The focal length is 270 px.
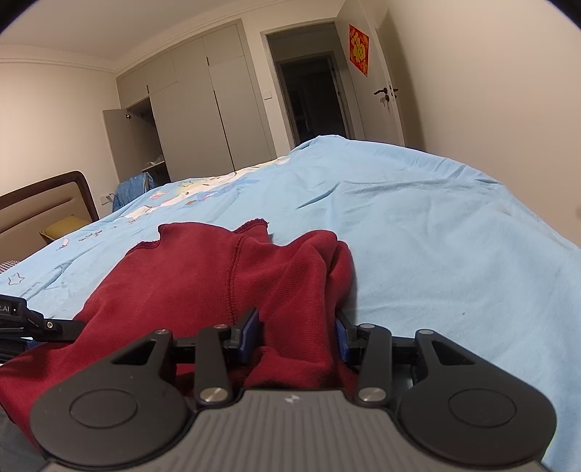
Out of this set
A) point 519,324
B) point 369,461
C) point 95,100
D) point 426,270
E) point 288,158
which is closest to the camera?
point 369,461

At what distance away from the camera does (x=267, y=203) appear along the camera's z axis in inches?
18.71

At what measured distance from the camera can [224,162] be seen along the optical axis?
9.250 feet

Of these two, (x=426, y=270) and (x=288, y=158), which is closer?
(x=426, y=270)

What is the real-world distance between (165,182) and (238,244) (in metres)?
3.326

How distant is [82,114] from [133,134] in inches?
34.61

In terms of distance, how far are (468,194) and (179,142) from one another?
314.4 centimetres

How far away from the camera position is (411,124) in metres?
2.230

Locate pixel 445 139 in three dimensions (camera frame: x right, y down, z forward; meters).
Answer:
(1.190, -0.855, 1.738)

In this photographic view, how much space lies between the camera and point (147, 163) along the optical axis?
309.4cm

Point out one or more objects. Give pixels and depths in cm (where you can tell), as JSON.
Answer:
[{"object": "wardrobe", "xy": [196, 105], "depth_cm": 259.5}, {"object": "headboard", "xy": [40, 207]}, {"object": "sweatshirt", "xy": [203, 276]}, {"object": "dark doorway", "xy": [312, 98], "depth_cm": 381.7}]

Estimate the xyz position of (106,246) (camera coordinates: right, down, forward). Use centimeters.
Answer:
(-48.8, -0.9, 58.6)

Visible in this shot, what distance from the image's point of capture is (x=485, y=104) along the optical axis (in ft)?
3.615

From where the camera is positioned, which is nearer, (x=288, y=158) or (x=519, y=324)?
(x=519, y=324)

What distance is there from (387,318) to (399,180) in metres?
0.280

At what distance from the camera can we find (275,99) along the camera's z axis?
8.371 feet

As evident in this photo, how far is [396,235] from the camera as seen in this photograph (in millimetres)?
218

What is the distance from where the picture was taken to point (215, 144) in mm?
2748
